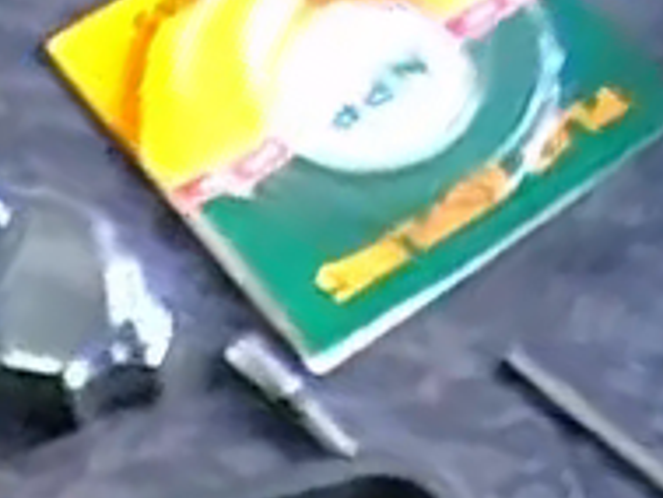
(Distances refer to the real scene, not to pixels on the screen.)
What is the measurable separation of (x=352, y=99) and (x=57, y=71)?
11.3 cm

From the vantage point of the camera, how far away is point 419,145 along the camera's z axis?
31.86 inches

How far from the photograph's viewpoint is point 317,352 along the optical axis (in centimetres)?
77.1

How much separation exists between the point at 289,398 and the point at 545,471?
0.304ft

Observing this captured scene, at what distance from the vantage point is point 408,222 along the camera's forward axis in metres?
0.790

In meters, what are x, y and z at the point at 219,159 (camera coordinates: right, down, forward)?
(-0.041, -0.033, 0.796)

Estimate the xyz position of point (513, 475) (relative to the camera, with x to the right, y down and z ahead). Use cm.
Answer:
(6.3, 7.8, 73.7)

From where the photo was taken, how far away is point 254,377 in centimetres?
75.4

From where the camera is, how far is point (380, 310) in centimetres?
77.6

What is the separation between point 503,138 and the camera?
80.5cm

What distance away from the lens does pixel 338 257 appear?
0.780 m

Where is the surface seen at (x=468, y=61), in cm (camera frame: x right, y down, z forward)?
(5.3, -7.3, 82.5)

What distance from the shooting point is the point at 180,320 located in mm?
768

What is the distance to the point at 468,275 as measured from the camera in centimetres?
77.2

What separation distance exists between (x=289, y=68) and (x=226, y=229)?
7.2cm

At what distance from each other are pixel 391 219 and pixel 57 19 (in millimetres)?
158
